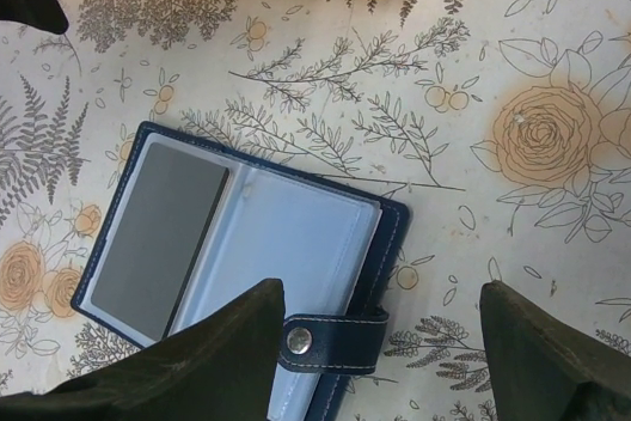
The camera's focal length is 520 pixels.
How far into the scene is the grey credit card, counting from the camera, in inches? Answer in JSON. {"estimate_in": 9.7}
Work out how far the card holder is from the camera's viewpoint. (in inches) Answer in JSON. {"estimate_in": 9.0}
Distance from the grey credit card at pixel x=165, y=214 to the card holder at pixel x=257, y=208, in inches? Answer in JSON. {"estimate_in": 2.0}
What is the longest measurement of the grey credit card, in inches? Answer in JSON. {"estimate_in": 3.4}
